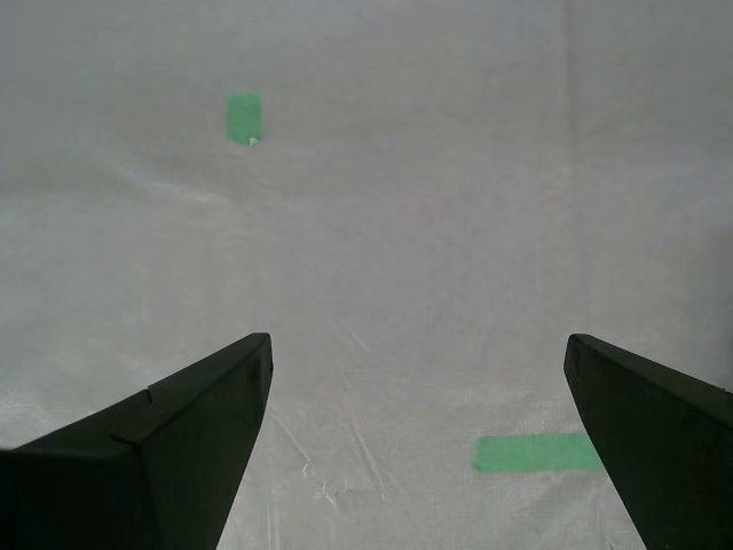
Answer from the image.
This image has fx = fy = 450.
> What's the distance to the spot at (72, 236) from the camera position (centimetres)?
It's about 24.2 cm away.
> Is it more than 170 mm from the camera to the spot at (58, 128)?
Yes.
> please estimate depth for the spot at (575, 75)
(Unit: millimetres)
237 mm or so.
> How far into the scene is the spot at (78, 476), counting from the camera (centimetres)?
It's 4.7 cm away.
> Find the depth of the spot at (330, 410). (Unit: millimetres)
I'd say 237 mm.
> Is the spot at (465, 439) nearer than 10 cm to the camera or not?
No.
